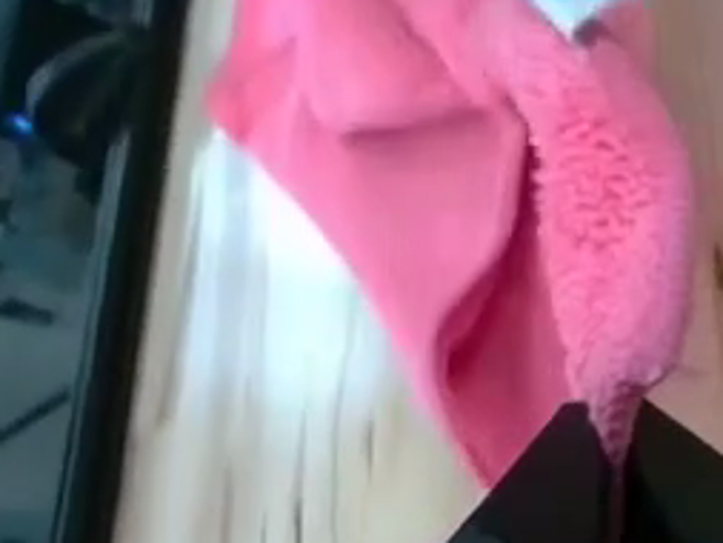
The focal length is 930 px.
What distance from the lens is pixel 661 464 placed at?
82 millimetres

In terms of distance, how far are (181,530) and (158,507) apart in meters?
0.026

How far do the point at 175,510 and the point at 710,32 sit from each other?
25.5 centimetres

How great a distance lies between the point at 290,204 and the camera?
0.335m

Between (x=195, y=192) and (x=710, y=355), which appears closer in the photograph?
(x=710, y=355)

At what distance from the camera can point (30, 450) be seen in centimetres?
347.1

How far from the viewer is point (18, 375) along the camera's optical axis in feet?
12.717

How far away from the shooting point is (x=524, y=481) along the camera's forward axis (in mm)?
80

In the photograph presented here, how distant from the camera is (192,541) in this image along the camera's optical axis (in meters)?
0.332

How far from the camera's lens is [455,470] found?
0.221 meters

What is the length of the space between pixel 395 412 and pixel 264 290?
0.336 ft

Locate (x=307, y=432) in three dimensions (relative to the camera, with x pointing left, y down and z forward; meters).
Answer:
(0.015, 0.049, 0.285)

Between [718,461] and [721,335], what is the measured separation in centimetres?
8.9

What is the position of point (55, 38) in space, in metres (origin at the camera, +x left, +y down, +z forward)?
(1.055, -0.820, 3.476)

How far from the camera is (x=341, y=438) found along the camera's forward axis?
0.268 meters

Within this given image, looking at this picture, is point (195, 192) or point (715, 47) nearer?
point (715, 47)

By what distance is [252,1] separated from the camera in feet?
1.194

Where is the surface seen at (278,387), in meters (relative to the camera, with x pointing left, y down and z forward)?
(0.025, 0.037, 0.307)

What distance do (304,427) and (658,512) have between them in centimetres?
21.8

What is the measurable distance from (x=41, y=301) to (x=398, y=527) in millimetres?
3799
